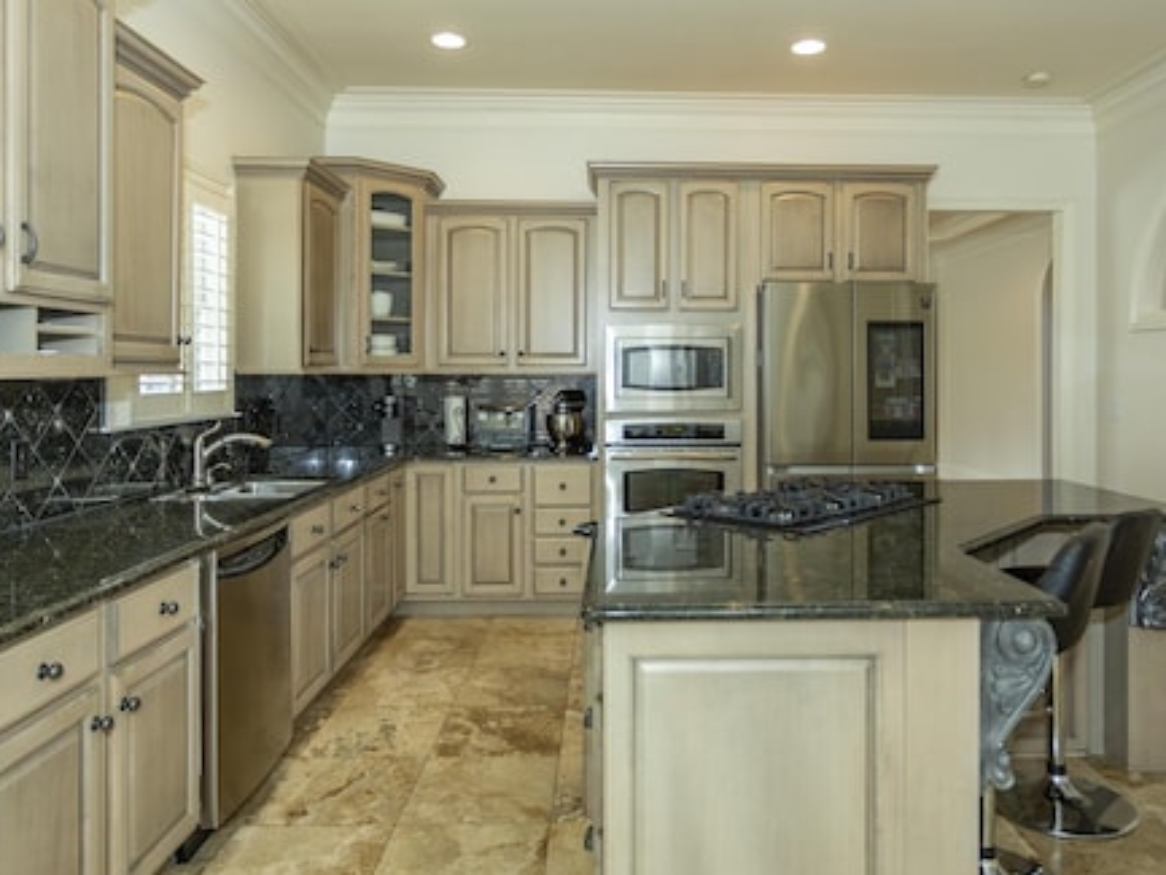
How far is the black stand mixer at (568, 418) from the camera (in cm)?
473.8
